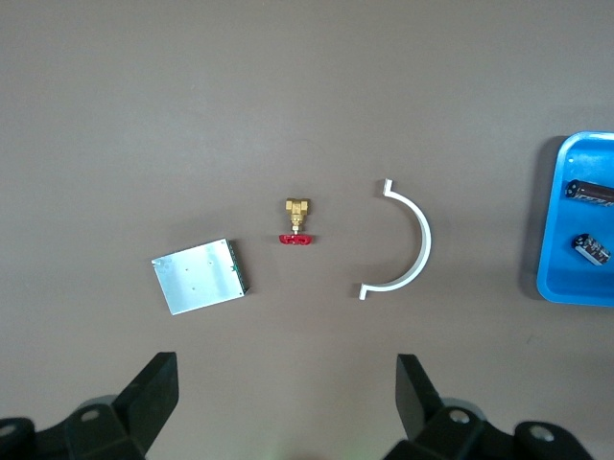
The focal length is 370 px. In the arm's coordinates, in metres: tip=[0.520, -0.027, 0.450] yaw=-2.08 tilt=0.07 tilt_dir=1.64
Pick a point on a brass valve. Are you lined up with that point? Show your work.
Brass valve: pixel (297, 208)
Going straight down, the gripper lands at: (319, 237)
Offset right in the image ≈ -0.031 m
Offset up in the image ≈ 0.050 m
Image right, in the arm's axes = (cos(yaw), sin(yaw)) = (cos(-2.08), sin(-2.08)) = (-0.487, -0.873)
Image up, in the arm's axes = (-sin(yaw), cos(yaw)) = (0.873, -0.487)
Move = offset right × image right + offset up × image up = -0.031 × (-0.487, -0.873) + 0.050 × (0.873, -0.487) = (0.059, 0.003) m
New position = tip + move = (0.520, -0.027) + (0.059, 0.003) = (0.579, -0.024) m
Length of the move = √(0.059² + 0.003²) = 0.059 m
Lined up (within 0.02 m)? 0.059 ≥ 0.02, so no
